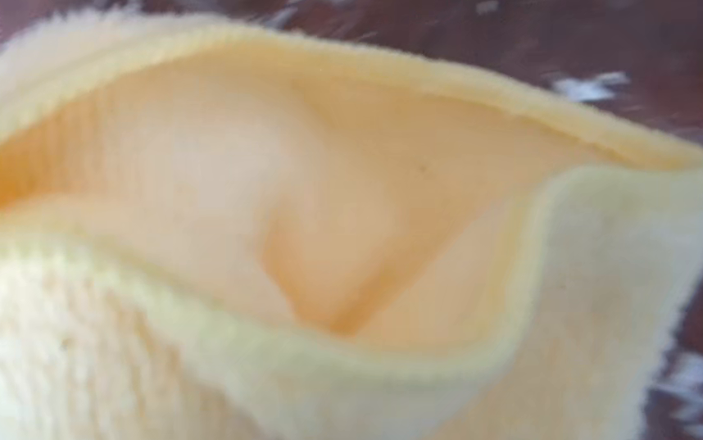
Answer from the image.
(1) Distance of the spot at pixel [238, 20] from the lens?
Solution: 15.1 centimeters
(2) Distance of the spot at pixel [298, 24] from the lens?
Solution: 15.4 centimeters
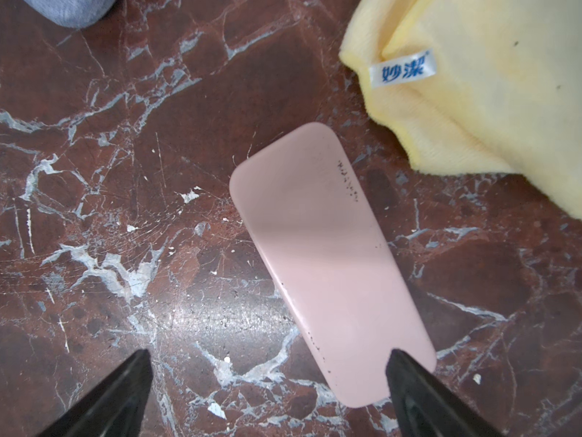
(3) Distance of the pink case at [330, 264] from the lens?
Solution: 14.7 centimeters
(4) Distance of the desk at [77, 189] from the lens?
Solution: 16.5 centimeters
